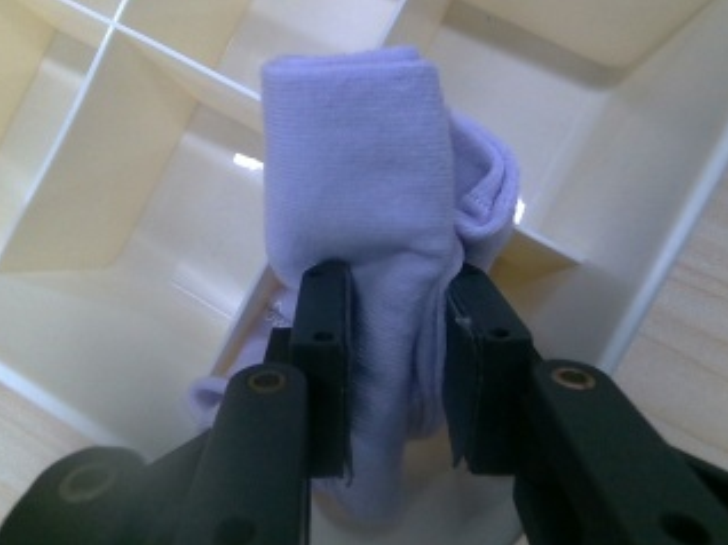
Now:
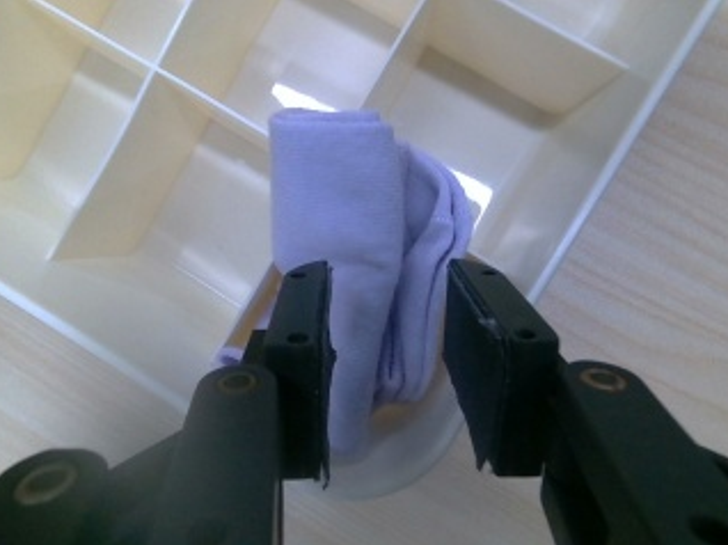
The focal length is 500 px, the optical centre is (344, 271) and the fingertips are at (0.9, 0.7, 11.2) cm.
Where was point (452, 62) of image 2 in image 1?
[485, 16]
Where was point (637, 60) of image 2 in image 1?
out of view
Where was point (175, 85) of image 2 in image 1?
[144, 48]
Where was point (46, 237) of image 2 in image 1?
out of view
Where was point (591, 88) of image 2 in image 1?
[670, 25]
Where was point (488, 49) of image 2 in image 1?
out of view
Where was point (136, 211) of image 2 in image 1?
[110, 213]
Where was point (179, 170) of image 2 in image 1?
[163, 164]
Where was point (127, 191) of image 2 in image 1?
[93, 186]
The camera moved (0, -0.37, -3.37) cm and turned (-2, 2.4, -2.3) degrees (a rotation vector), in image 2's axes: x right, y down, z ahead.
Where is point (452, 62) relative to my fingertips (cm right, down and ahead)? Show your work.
Same point in image 1: (485, 16)
Lens distortion: small
Corrected for the turn = (485, 16) rotated by (2, -2.4, 2.3) degrees = (476, 2)
Parallax in y = 2 - 62 = -60 px
Pixels from centre = 2 - 271 = -269 px
Depth = (focal length · move down - pixels from centre · move ahead) / parallax = (500 · (-0.37) - (-269) · (-3.37)) / (-60) = (-185 - 906.53) / (-60) = -1091.53 / (-60) = 18.2 cm
Right of the camera = (x - centre x) · depth / focal length = (452 - 344) · 18.2 / 500 = 3.9 cm
Down from the camera = (y - centre y) · depth / focal length = (62 - 271) · 18.2 / 500 = -7.6 cm
Offset = (right, down, depth) - fingertips = (3.9, -7.6, 18.2) - (0.9, 0.7, 11.2) = (3.0, -8.3, 7.0) cm
Is that point where the fingertips would close? no
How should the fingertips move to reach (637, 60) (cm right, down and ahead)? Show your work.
Same point in image 1: out of view, so can't triangulate
Estimated depth ≈ 12.7 cm
Right of the camera = (x - centre x) · depth / focal length = (637 - 344) · 12.7 / 500 = 7.4 cm
Down from the camera = (y - centre y) · depth / focal length = (60 - 271) · 12.7 / 500 = -5.4 cm
Offset = (right, down, depth) - fingertips = (7.4, -5.4, 12.7) - (0.9, 0.7, 11.2) = (6.5, -6.1, 1.5) cm
Is that point where the fingertips would close? no
